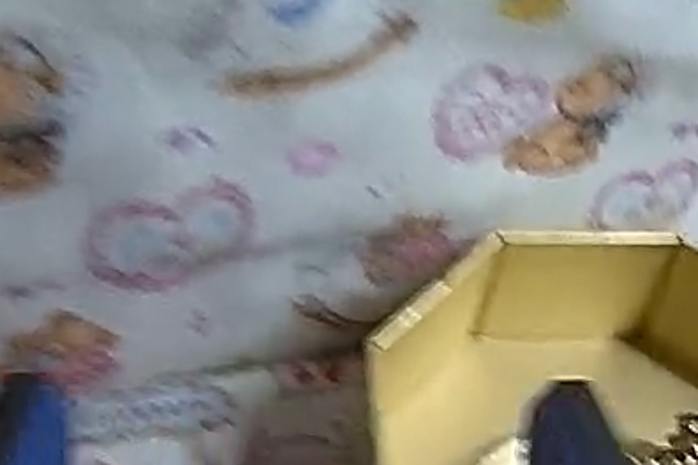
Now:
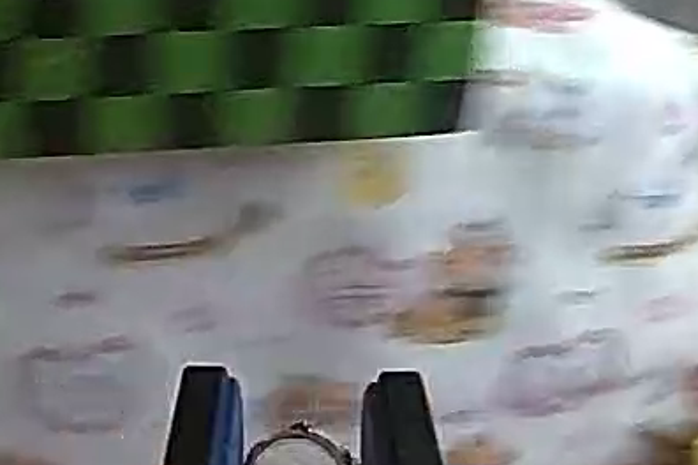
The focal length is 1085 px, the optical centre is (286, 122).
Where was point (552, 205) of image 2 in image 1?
[121, 9]
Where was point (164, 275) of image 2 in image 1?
out of view
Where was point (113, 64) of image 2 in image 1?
out of view
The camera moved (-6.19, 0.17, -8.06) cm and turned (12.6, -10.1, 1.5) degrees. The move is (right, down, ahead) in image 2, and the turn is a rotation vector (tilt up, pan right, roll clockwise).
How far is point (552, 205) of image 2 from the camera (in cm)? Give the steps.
In image 1: (121, 9)
Lens distortion: small
With the camera's turn undone = (121, 9) rotated by (-12.6, 10.1, -1.5) degrees = (314, 251)
Parallax in x = 314 - 552 = -238 px
Pixels from centre = 314 - 286 = 28 px
Depth = (focal length · move right - pixels from centre · move ahead) / parallax = (1085 · (-6.19) - 28 · (-8.06)) / (-238) = (-6716.15 - (-225.68)) / (-238) = -6490.47 / (-238) = 27.3 cm
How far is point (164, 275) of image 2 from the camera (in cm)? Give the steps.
In image 1: out of view, so can't triangulate
Depth by eye ≈ 25.3 cm
